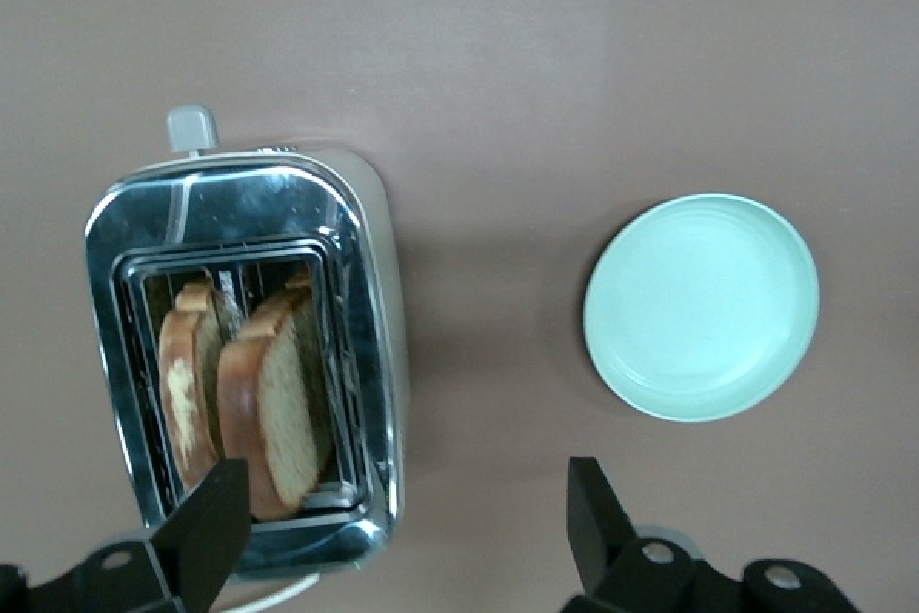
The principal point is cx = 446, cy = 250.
Q: Position of the bread slice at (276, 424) w.r.t. the fingertips, camera axes x right, y down, z forward, in centimetres.
A: (-7.4, 2.4, 13.0)
Q: in camera coordinates (x right, y down, z forward), what is the position of the toaster? use centimetres.
A: (-10.1, -1.6, 30.4)
